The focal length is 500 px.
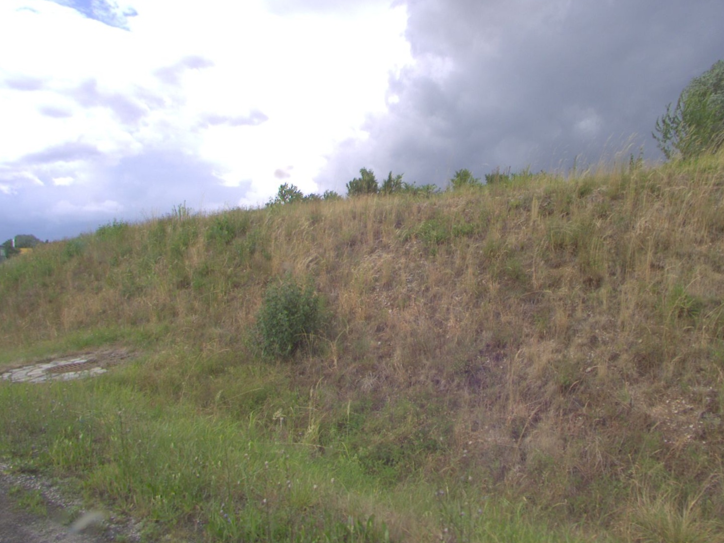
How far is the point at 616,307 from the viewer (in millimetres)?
5966

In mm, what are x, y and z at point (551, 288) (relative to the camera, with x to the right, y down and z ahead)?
(2650, 225, 6711)

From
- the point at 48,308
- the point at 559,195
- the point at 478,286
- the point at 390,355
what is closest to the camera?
the point at 390,355

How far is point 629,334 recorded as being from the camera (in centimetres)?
554

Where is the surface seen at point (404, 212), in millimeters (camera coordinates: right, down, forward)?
(904, -1188, 10331)

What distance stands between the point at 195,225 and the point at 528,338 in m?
11.0

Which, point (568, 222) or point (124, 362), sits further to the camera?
point (124, 362)

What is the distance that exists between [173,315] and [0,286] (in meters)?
13.4

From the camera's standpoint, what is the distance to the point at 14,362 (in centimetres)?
899

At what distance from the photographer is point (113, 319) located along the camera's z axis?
11181 mm

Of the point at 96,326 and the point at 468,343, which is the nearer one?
the point at 468,343

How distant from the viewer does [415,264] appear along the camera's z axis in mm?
8432

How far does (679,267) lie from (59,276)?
17875 millimetres

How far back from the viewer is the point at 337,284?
9.03 m

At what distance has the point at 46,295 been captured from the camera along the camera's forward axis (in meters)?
16.0

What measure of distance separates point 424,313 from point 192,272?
22.8 feet

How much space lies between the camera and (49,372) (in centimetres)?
814

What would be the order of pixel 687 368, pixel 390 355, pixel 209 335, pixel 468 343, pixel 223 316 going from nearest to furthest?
1. pixel 687 368
2. pixel 468 343
3. pixel 390 355
4. pixel 209 335
5. pixel 223 316

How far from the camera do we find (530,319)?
632cm

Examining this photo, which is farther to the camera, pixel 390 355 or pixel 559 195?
pixel 559 195

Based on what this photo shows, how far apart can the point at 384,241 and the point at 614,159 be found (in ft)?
15.4

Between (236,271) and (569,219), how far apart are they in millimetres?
7041

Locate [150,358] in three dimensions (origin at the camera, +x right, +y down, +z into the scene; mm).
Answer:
(-3440, 1370, 8433)
